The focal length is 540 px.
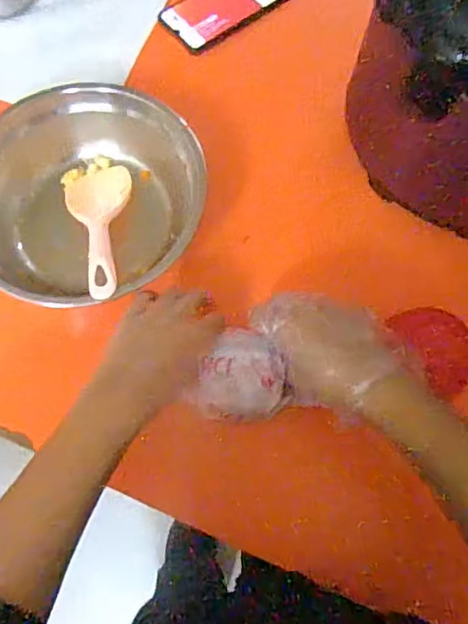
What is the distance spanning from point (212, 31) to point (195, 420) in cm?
46.4

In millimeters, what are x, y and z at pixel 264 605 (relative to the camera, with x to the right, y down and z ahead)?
(20, 199, 386)

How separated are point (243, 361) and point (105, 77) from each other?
1.477ft

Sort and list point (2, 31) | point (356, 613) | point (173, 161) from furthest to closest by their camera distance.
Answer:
point (2, 31) → point (173, 161) → point (356, 613)

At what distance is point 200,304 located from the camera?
0.480m

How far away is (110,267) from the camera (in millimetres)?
465

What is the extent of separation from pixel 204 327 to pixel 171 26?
0.396 meters

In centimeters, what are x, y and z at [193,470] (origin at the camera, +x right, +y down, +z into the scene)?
(-3.4, 13.2, 46.5)

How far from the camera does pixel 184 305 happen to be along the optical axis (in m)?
0.479

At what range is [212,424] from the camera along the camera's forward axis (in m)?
0.474

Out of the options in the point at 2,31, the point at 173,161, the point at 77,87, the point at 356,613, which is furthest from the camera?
the point at 2,31

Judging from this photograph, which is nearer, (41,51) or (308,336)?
(308,336)

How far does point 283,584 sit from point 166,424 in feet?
0.486

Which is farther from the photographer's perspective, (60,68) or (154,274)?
(60,68)

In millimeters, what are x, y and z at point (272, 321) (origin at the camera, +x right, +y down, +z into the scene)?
(33, 8, 475)

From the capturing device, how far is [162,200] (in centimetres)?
55.2

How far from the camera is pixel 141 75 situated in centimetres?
62.6

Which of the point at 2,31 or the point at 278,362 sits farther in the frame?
the point at 2,31

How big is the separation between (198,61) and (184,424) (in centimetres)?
43.3

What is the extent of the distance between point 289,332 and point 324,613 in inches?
8.04

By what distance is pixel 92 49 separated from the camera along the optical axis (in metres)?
0.672

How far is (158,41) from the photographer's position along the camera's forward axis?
0.627m

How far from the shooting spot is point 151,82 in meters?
0.630
